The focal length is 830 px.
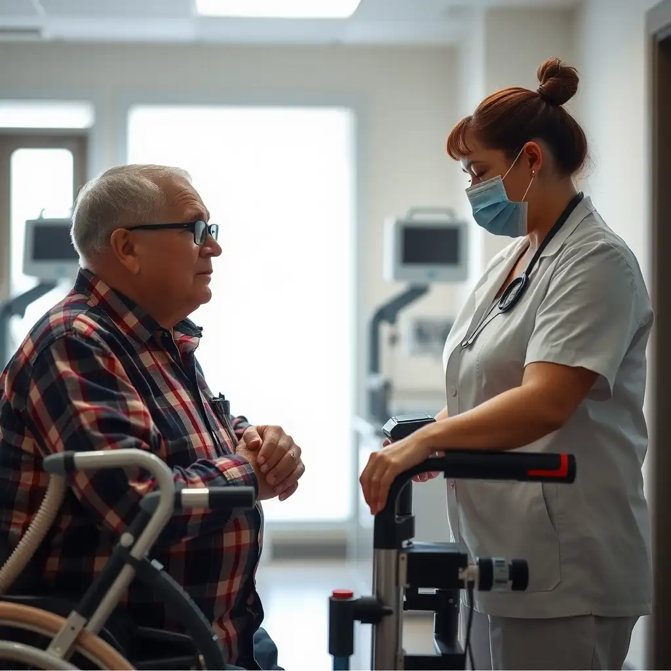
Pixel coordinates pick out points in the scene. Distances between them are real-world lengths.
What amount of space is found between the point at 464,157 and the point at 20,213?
11.8 feet

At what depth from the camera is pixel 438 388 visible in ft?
15.1

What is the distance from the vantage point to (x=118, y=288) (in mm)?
1519

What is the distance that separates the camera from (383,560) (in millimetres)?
1188

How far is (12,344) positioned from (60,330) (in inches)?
130

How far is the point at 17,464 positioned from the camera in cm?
130

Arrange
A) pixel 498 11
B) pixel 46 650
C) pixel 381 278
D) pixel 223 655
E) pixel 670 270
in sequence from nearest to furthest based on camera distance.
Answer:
pixel 46 650
pixel 223 655
pixel 670 270
pixel 498 11
pixel 381 278

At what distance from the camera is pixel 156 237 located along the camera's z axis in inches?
59.7

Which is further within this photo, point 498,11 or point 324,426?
point 324,426

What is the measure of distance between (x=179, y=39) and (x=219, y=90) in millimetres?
322

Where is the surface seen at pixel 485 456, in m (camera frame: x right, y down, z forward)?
(0.21, 0.17, 1.17)

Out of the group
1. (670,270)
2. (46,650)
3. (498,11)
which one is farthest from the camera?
(498,11)

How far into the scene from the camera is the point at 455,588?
118 centimetres

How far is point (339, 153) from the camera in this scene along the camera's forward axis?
469 cm

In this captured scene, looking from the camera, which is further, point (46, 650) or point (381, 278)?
point (381, 278)

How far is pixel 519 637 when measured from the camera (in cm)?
145

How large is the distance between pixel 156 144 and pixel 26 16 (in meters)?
0.92

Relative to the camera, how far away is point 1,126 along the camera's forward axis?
15.2ft

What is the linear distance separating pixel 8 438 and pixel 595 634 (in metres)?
1.02

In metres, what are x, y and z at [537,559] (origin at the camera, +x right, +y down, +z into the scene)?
(0.35, 0.39, 1.44)

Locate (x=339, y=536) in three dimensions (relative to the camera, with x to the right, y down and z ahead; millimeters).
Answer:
(24, 1108, 4602)

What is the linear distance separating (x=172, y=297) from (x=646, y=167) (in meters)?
2.00
